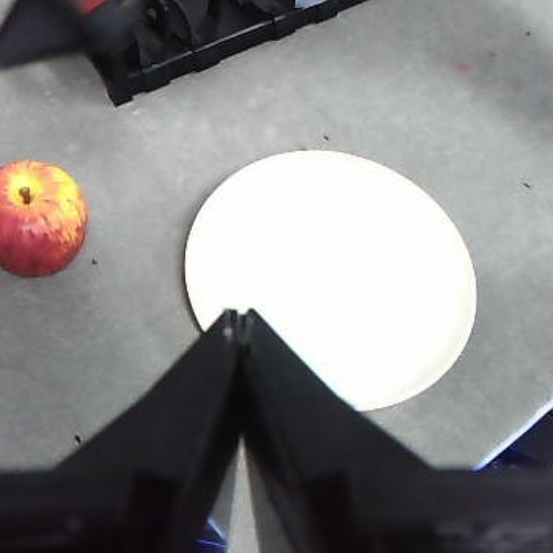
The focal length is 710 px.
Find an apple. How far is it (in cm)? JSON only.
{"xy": [27, 206], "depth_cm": 45.5}
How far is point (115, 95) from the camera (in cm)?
58.8
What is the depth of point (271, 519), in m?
0.094
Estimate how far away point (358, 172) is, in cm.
56.0
